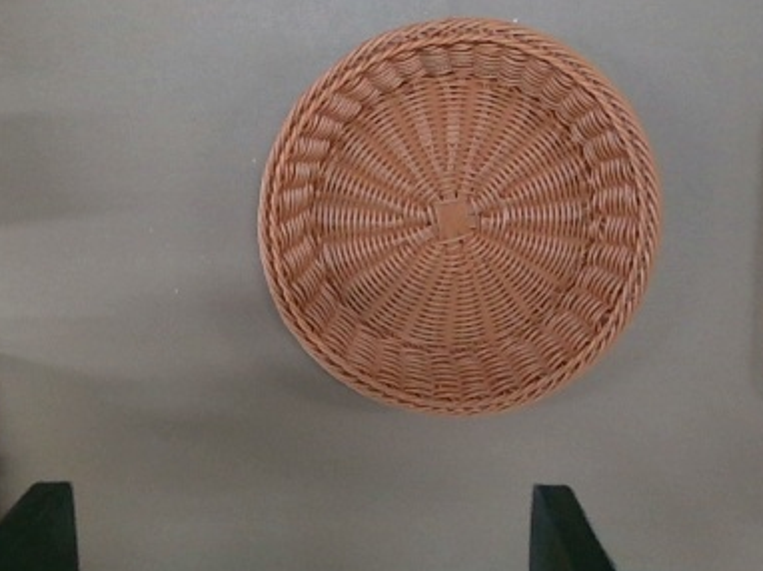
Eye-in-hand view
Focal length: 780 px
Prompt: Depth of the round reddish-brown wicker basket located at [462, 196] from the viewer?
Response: 60.0 centimeters.

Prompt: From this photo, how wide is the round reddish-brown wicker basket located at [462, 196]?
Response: 28.7 centimeters.

